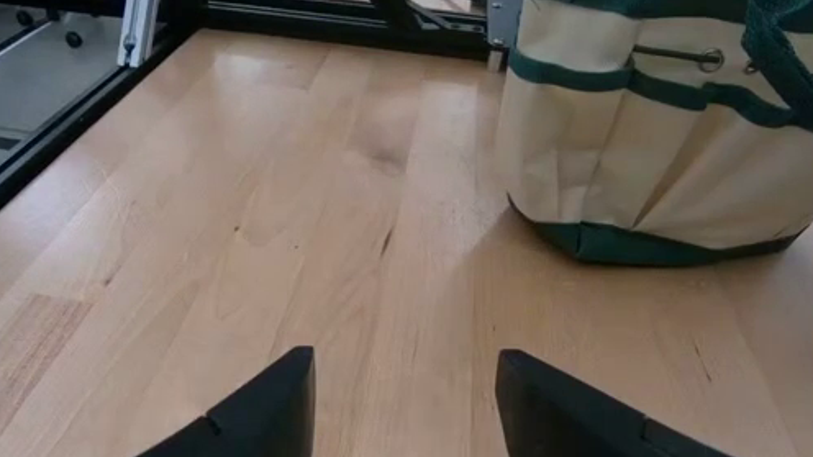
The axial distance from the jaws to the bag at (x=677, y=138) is 16.4 centimetres.
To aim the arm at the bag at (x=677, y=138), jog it 13.9 centimetres right and 3.1 centimetres up.
